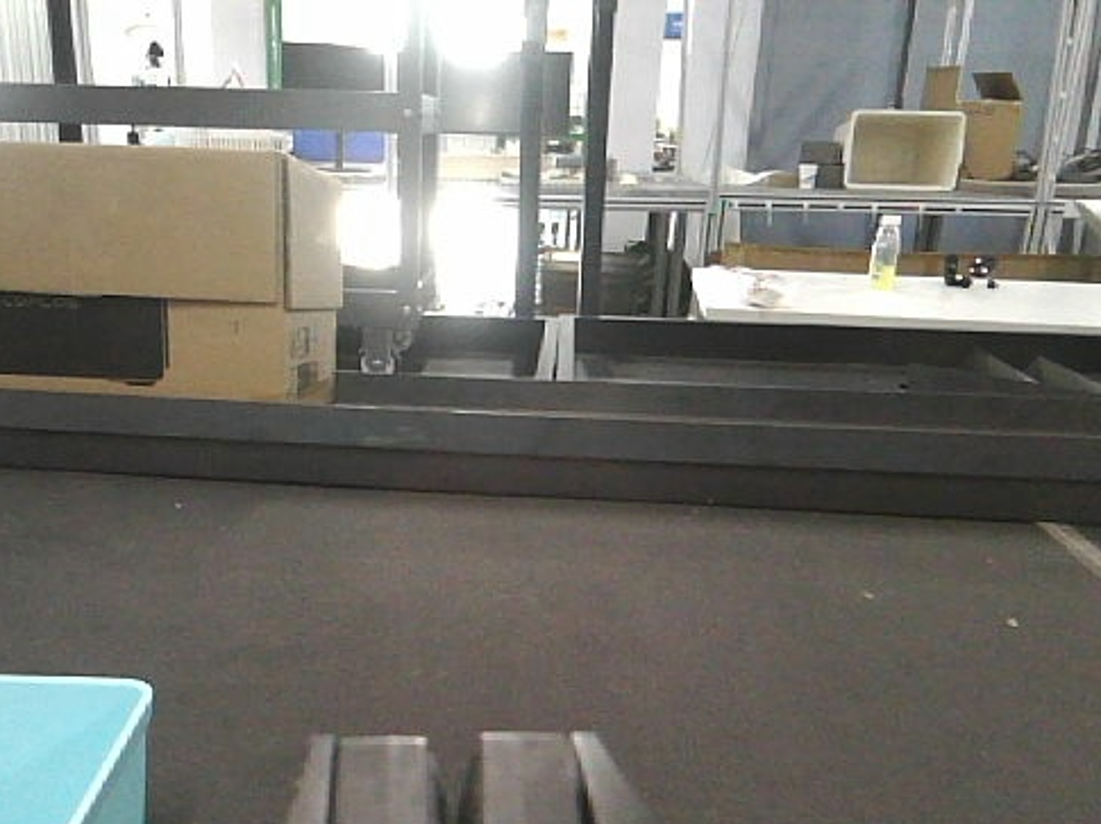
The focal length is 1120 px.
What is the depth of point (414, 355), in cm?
185.5
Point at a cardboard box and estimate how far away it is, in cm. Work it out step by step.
Position in the image: (21, 266)
Opposite edges: (50, 388), (60, 145)
Size in pixels = sqrt((60 - 50)**2 + (388 - 145)**2) = 243 px
True size ~ 21.6 cm
Depth = focal length * true size / size in pixels = 1120 * 21.6 / 243 = 99.6 cm
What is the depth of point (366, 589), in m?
0.826
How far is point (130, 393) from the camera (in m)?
1.041
